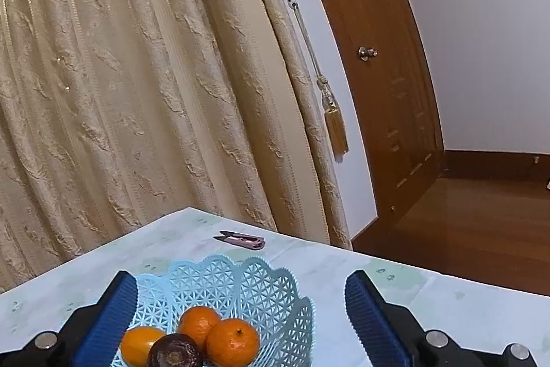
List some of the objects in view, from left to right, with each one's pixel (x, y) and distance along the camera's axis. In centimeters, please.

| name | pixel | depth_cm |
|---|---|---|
| orange fruit | [196, 322] | 23.4 |
| thread snips | [249, 242] | 40.9 |

